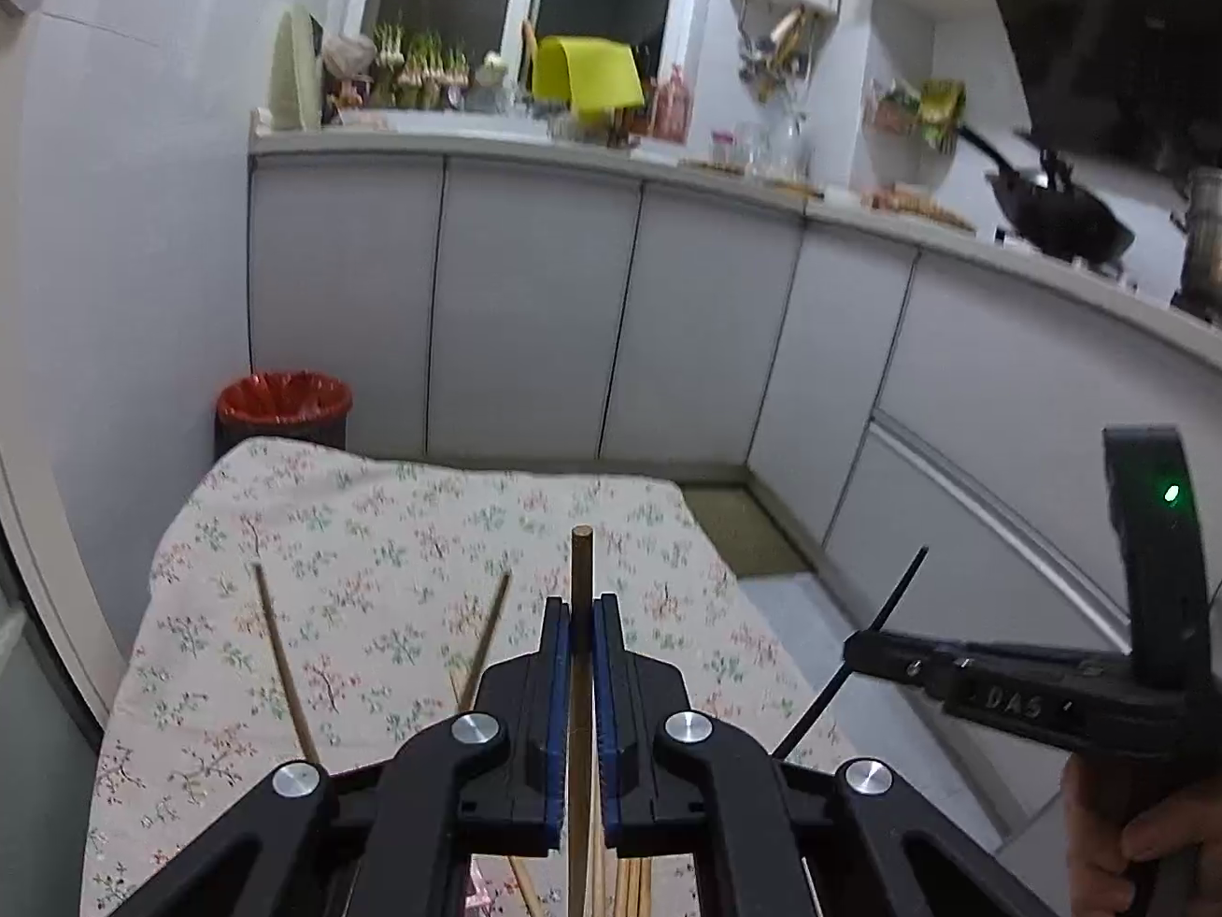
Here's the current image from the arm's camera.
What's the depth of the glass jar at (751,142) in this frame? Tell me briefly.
Somewhere near 141.7cm.
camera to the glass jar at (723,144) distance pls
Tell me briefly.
About 148.7cm.
